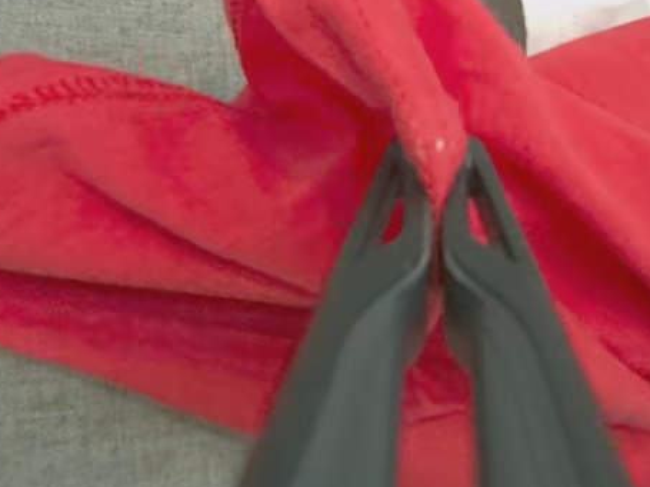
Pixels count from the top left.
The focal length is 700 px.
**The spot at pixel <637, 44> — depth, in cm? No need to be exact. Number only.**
18

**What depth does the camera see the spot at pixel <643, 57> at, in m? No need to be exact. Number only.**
0.17

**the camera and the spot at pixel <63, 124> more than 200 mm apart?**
No

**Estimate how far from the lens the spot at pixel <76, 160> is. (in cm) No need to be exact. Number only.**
13

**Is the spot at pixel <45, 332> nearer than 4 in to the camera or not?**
No

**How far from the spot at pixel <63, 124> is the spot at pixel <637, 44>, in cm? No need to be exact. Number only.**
14

